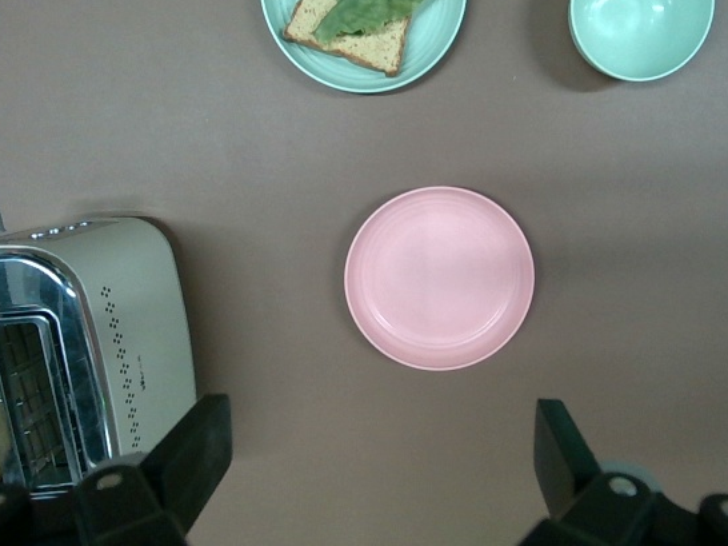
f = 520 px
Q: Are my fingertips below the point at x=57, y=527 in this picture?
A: No.
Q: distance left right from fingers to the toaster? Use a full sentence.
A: The sideways correction needed to align the end effector with the toaster is 23.7 cm to the left.
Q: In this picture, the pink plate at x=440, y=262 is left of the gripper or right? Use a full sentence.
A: In this image, the pink plate at x=440, y=262 sits on the gripper's right.
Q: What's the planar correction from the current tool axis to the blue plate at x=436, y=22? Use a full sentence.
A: The in-plane displacement from the gripper axis to the blue plate at x=436, y=22 amounts to 3.0 cm to the right and 23.8 cm up.
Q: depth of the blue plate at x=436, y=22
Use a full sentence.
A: The depth of the blue plate at x=436, y=22 is 51.0 cm.
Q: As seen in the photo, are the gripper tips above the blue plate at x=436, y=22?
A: No.
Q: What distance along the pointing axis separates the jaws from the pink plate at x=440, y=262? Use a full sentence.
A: To be level with the pink plate at x=440, y=262, the gripper must still advance 39.3 cm.
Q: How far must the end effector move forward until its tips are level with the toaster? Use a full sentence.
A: For the fingertips to be even with the toaster, the arm must advance 21.8 cm.
